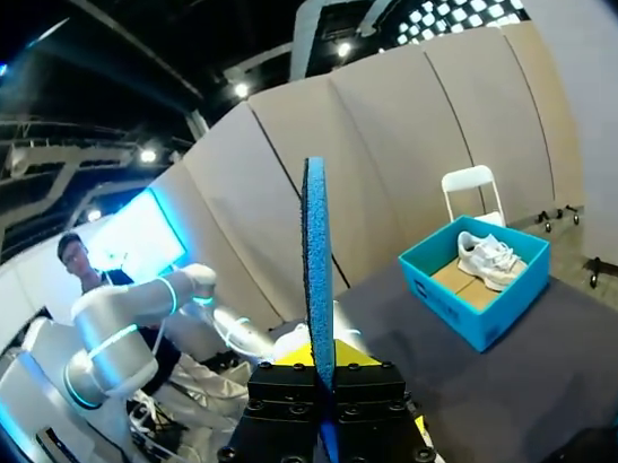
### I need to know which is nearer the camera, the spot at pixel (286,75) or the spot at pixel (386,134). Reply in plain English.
The spot at pixel (386,134), it seems.

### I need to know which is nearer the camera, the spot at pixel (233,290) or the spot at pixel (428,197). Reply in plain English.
The spot at pixel (428,197), it seems.

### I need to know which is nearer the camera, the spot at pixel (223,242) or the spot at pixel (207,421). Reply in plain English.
The spot at pixel (207,421), it seems.

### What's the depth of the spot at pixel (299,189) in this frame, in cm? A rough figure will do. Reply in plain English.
The camera is 161 cm from the spot at pixel (299,189).

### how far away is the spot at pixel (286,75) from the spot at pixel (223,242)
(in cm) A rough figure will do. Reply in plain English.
It's about 423 cm.

